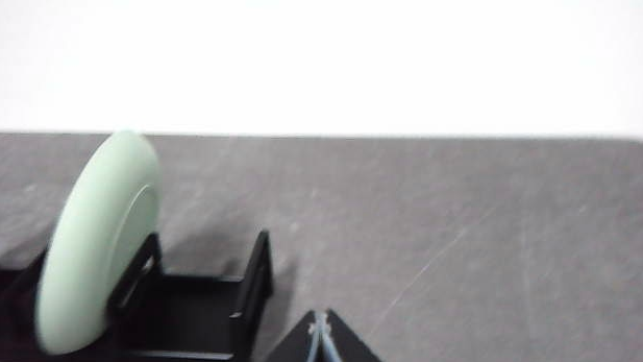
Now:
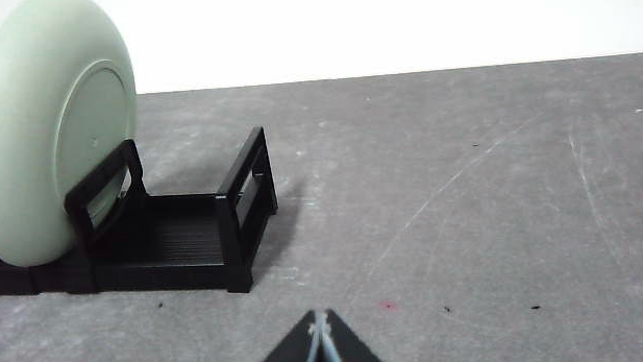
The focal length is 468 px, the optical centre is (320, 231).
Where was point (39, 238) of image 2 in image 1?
[84, 336]
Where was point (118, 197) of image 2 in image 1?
[139, 280]
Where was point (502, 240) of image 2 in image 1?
[456, 343]
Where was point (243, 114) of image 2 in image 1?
[242, 172]
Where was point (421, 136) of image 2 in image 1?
[399, 218]
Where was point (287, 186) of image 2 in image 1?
[282, 265]
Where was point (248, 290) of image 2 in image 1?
out of view
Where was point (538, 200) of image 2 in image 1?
[488, 303]
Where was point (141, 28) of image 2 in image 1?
[149, 77]
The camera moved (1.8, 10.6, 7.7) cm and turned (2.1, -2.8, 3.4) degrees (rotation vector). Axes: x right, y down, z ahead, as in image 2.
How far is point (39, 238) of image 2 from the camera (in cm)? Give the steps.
Same point in image 1: (84, 336)
Lens distortion: small
With the camera's turn undone = (84, 336) rotated by (-2.1, 2.8, -3.4) degrees = (117, 365)
Disparity in y = 365 − 238 = 127 px
Pixels from centre = 365 − 231 = 134 px
Depth = (focal length × move down − pixels from centre × move ahead) / disparity = (468 × 10.6 − 134 × 7.7) / 127 = (4960.8 − 1031.8) / 127 = 3929 / 127 = 30.9 cm
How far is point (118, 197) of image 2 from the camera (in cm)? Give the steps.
Same point in image 1: (139, 280)
Lens distortion: small
With the camera's turn undone = (139, 280) rotated by (-2.1, 2.8, -3.4) degrees = (168, 306)
Disparity in y = 306 − 197 = 109 px
Pixels from centre = 306 − 231 = 75 px
Depth = (focal length × move down − pixels from centre × move ahead) / disparity = (468 × 10.6 − 75 × 7.7) / 109 = (4960.8 − 577.5) / 109 = 4383.3 / 109 = 40.2 cm
